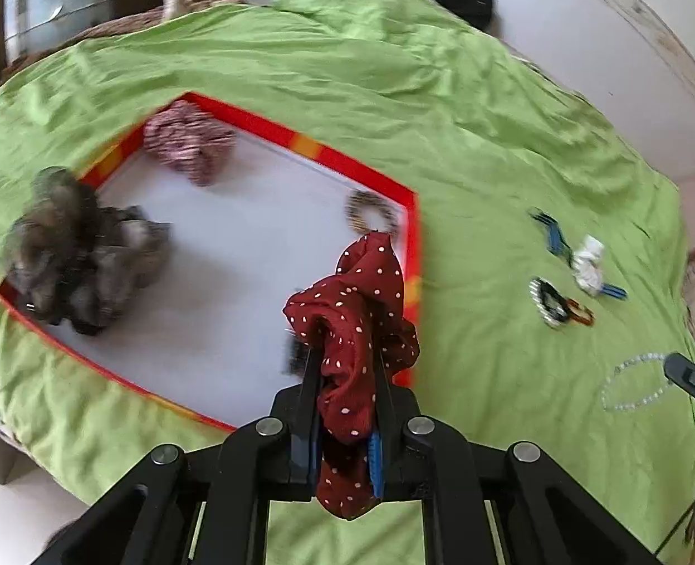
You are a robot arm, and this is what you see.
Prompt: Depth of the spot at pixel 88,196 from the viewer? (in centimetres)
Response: 16 cm

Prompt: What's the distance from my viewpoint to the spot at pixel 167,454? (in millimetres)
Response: 63 mm

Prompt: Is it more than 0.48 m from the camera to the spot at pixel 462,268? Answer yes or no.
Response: No

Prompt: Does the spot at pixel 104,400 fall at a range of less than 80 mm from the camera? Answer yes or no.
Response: No

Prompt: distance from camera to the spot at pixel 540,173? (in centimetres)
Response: 55 cm

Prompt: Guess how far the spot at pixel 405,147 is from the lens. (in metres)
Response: 0.43 m

